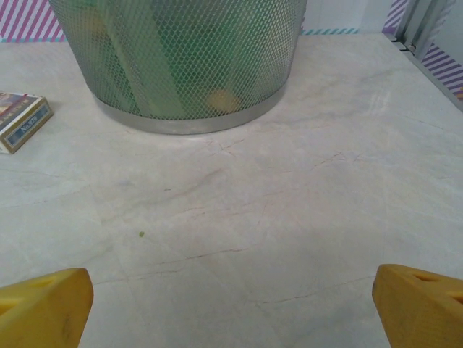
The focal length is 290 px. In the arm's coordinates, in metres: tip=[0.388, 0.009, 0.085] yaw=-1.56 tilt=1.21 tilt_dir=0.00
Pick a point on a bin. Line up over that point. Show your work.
Bin: pixel (181, 67)
Going straight down, the gripper lands at: (230, 339)
Gap right in the picture ≈ -0.034 m
Gap up in the picture ≈ 0.154 m
Picture right, in the arm's axes = (cos(yaw), sin(yaw)) = (cos(-1.56), sin(-1.56)) = (0.011, -1.000)
Picture up, in the arm's axes = (-sin(yaw), cos(yaw)) = (1.000, 0.011)
Move = gap right × picture right + gap up × picture up = -0.034 × (0.011, -1.000) + 0.154 × (1.000, 0.011) = (0.154, 0.036) m
Target = tip + move = (0.388, 0.009) + (0.154, 0.036) = (0.542, 0.045) m
Distance to move = √(0.154² + 0.036²) = 0.158 m
Already lined up (within 0.02 m)? 0.158 ≥ 0.02, so no
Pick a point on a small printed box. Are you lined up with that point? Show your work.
Small printed box: pixel (24, 112)
Going straight down, the gripper lands at: (230, 339)
Gap right in the picture ≈ -0.177 m
Gap up in the picture ≈ 0.168 m
Picture right, in the arm's axes = (cos(yaw), sin(yaw)) = (cos(-1.56), sin(-1.56)) = (0.011, -1.000)
Picture up, in the arm's axes = (-sin(yaw), cos(yaw)) = (1.000, 0.011)
Move = gap right × picture right + gap up × picture up = -0.177 × (0.011, -1.000) + 0.168 × (1.000, 0.011) = (0.166, 0.179) m
Target = tip + move = (0.388, 0.009) + (0.166, 0.179) = (0.554, 0.188) m
Distance to move = √(0.166² + 0.179²) = 0.244 m
Lined up (within 0.02 m)? 0.244 ≥ 0.02, so no
